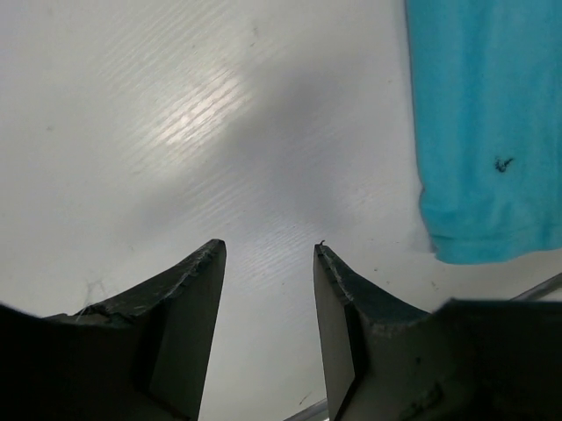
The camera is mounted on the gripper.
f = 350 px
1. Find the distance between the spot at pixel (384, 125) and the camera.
221 mm, roughly.
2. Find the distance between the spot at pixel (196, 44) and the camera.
200 mm, roughly.
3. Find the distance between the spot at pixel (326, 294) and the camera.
103 mm, roughly.
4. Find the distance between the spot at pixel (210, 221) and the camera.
238 mm, roughly.
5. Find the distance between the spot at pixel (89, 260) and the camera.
243 mm, roughly.
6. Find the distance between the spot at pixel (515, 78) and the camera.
212 mm, roughly.
